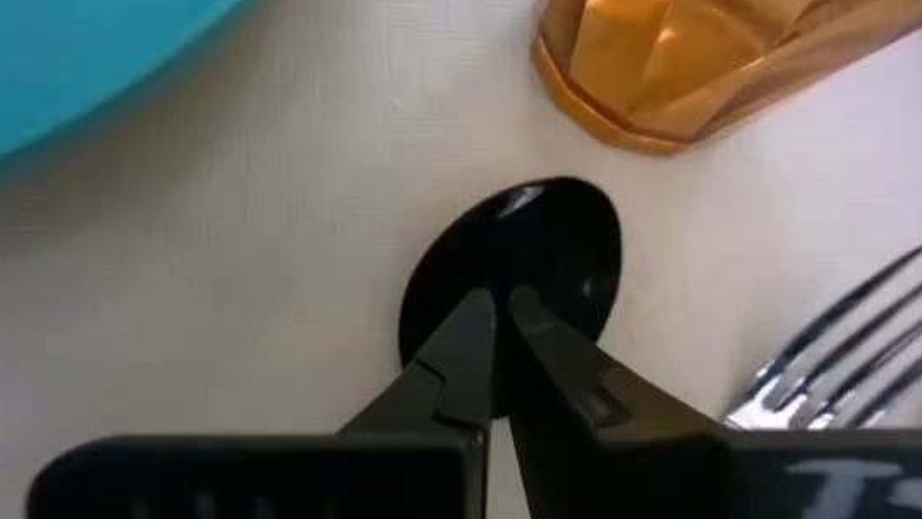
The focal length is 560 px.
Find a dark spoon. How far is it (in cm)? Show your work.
Location: (536, 238)
Opposite edges: (411, 279), (620, 253)
Apparent size = √((620 - 411)² + (279 - 253)²) = 211 px
Physical size ≈ 4.6 cm
Depth = focal length · physical size / apparent size = 560 · 4.6 / 211 = 12.2 cm
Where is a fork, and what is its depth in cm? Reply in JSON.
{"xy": [776, 402], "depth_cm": 12.5}
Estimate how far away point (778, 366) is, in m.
0.128
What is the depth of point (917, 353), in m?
0.135
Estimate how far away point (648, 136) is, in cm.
13.4
